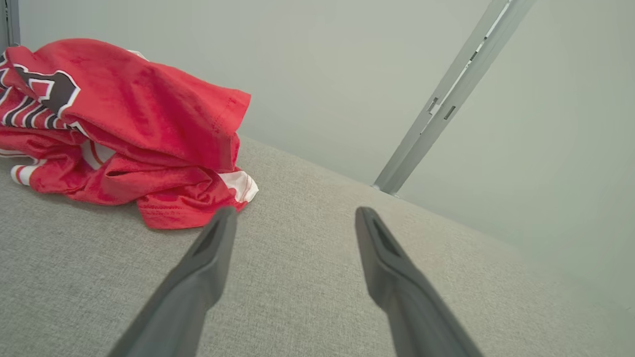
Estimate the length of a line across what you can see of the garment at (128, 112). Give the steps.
True size ~ 12.1 cm
Edges: (99, 204), (145, 60)
Apparent size = sqrt((145 - 99)**2 + (204 - 60)**2) = 151 px
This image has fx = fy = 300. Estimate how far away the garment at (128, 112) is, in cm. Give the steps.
Distance from the camera = focal length * true size / apparent size = 300 * 12.1 / 151 = 24.0 cm
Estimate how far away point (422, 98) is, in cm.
68.5
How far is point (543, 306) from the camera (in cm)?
39.5
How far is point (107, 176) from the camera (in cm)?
22.5
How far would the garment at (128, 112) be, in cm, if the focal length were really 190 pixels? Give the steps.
Distance from the camera = focal length * true size / apparent size = 190 * 12.1 / 151 = 15.2 cm
